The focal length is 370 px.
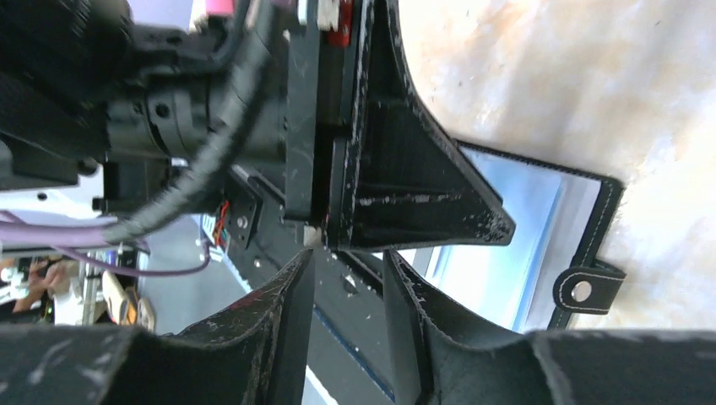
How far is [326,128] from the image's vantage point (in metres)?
0.133

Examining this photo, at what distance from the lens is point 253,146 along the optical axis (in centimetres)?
14.1

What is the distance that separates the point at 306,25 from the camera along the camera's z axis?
115mm

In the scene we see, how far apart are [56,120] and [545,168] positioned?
0.215 m

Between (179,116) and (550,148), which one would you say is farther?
(550,148)

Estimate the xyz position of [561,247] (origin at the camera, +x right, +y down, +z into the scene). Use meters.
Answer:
(0.107, 0.022, 0.191)

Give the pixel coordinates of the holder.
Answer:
[515, 245]

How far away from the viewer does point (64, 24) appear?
99 mm

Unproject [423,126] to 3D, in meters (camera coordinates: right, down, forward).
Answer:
(0.024, -0.029, 0.137)

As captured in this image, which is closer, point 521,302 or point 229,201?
point 521,302

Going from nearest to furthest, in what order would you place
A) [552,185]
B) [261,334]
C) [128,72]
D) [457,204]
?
[261,334] < [128,72] < [457,204] < [552,185]

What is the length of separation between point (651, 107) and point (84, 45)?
0.229 m

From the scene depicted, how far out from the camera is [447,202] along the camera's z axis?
0.157 m

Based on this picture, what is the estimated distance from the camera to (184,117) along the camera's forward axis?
137 mm

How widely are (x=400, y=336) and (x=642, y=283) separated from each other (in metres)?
0.150

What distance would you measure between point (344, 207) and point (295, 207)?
0.019 metres

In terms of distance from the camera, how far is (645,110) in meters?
0.173

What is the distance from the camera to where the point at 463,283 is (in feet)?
0.772
